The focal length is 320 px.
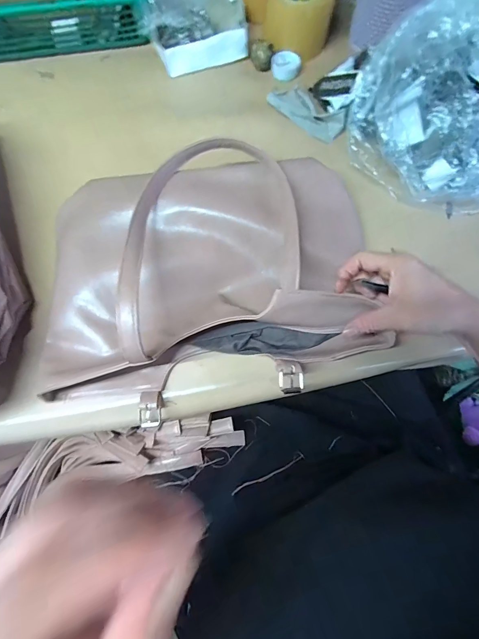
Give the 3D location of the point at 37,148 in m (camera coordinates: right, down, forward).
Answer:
(-0.302, -0.254, 0.464)

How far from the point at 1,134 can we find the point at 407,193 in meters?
0.59

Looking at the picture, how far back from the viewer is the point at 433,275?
1.004 feet

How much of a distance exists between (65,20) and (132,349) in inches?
21.24

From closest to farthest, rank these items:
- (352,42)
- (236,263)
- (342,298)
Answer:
(342,298) < (236,263) < (352,42)

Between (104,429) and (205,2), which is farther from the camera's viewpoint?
(205,2)

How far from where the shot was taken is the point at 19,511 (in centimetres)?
47.5

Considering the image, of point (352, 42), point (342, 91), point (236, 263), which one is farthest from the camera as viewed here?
point (352, 42)

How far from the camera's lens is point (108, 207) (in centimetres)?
37.7

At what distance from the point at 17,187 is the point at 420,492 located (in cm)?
58.2

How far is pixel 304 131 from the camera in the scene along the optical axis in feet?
1.54

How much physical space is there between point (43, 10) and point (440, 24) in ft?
1.76

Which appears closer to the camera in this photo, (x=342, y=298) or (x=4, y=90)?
(x=342, y=298)

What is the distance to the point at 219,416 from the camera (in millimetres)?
424

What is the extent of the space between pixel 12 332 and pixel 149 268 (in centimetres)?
18.1

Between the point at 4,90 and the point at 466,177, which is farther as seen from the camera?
the point at 4,90

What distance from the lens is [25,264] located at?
16.13 inches

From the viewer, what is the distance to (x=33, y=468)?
1.599 feet

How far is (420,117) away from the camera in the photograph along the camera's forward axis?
0.41 meters

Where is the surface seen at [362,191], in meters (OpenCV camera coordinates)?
(0.170, -0.179, 0.451)

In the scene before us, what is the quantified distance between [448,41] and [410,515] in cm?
49.7

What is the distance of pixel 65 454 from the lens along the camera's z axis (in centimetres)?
49.3

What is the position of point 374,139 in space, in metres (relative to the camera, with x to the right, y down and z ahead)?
(0.179, -0.241, 0.433)
